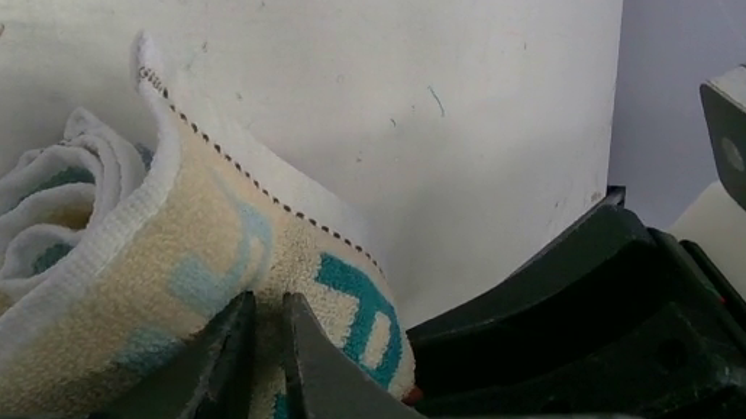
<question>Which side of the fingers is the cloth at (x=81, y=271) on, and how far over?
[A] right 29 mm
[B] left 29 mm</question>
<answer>B</answer>
